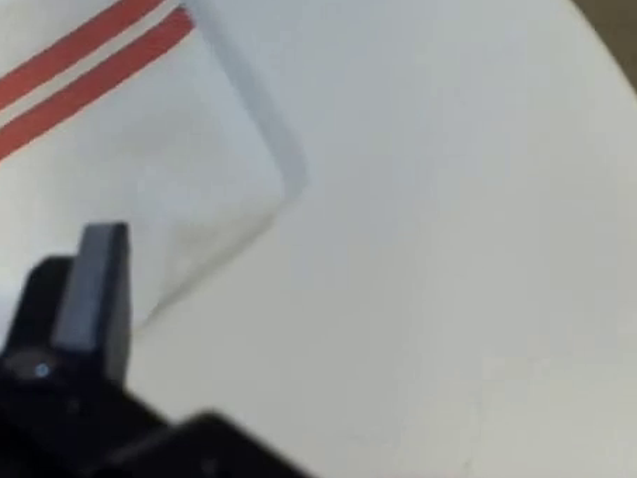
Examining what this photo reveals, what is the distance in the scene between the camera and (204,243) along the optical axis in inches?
15.62

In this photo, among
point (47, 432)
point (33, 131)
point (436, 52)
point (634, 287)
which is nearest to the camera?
point (47, 432)

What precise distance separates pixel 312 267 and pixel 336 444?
0.080 meters

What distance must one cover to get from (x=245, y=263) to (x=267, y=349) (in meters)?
0.038

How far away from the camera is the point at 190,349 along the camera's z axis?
409mm

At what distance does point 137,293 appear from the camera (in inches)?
15.50

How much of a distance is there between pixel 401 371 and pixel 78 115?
173mm

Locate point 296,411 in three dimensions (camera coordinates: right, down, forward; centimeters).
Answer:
(-1.0, 7.0, 43.2)

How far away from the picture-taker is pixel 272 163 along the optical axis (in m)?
0.394

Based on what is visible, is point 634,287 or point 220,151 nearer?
point 220,151

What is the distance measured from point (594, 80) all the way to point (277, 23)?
0.134m

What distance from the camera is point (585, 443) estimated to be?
478mm

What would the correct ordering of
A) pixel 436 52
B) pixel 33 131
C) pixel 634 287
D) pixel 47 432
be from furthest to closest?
1. pixel 634 287
2. pixel 436 52
3. pixel 33 131
4. pixel 47 432

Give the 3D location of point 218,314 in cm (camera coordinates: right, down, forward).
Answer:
(-4.0, 2.9, 40.8)

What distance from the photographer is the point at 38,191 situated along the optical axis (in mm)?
371

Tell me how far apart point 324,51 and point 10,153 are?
12.2 centimetres

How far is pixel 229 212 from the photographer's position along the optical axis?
15.59 inches

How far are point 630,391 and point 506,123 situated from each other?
140 millimetres

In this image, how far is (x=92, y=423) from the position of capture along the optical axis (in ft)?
0.347

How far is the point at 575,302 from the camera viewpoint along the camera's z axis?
454mm

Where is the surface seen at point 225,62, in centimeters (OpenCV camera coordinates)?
(-3.4, -6.5, 37.7)

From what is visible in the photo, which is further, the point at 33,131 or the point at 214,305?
the point at 214,305

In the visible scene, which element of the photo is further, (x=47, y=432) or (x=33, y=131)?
(x=33, y=131)
